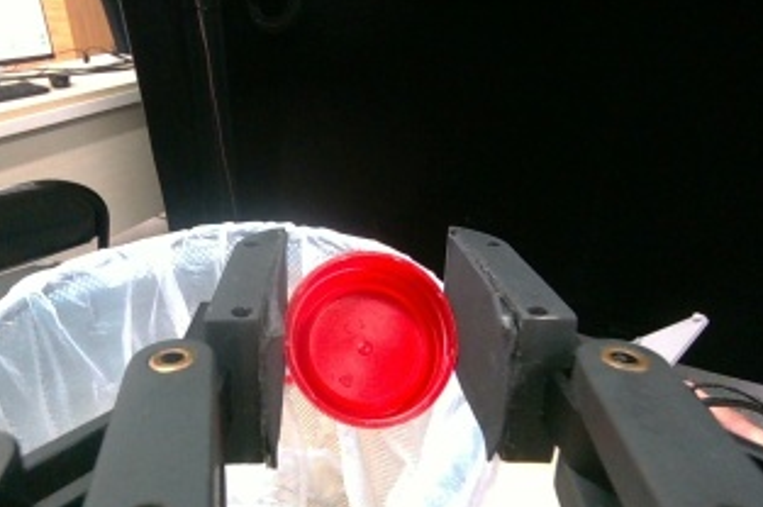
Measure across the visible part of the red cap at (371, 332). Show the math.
Physical size ~ 3.3 cm
Endpoints: (371, 252), (371, 427)
Size in pixels = 427 - 252 = 175 px
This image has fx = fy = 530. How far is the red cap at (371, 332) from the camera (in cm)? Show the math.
Depth = focal length * physical size / size in pixels = 530 * 3.3 / 175 = 10.0 cm
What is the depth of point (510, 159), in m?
1.283
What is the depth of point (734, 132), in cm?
104.1
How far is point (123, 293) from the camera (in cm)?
31.1
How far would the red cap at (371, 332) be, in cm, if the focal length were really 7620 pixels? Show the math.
Depth = focal length * physical size / size in pixels = 7620 * 3.3 / 175 = 143.7 cm
